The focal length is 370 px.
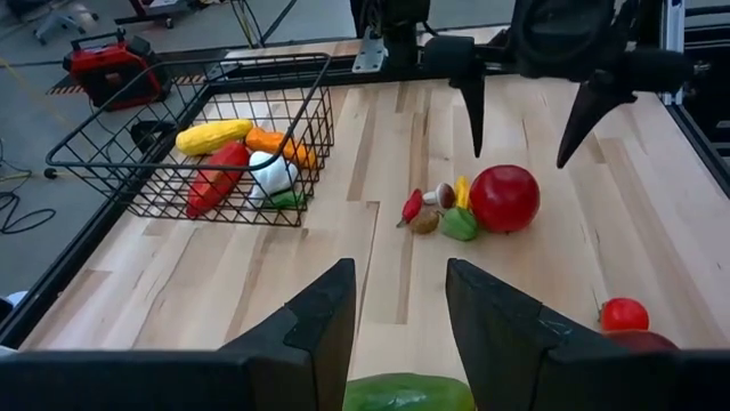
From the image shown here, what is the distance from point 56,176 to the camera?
86.17 inches

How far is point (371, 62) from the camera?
2.100 ft

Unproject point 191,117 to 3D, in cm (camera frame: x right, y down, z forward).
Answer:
(-30.8, -15.9, 63.8)

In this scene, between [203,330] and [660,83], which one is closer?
[660,83]

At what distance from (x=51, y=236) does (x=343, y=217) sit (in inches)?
81.81

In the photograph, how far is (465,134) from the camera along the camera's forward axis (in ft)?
1.673

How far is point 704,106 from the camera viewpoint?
1.903ft

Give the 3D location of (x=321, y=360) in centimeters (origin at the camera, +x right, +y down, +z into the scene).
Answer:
(-0.8, 2.6, 6.4)

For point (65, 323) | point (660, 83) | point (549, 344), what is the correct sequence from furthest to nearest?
point (65, 323), point (660, 83), point (549, 344)

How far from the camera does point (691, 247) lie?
0.345 meters

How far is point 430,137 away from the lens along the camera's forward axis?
0.516 m

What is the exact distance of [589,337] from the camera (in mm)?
62

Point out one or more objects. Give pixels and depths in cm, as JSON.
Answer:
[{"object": "green pepper", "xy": [407, 392], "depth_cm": 26.8}]

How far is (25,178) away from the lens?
2230mm

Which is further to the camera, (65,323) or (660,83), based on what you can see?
(65,323)

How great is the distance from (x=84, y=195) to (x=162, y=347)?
2.143 metres

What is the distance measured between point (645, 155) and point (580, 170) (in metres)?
0.080

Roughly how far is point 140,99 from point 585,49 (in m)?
3.024
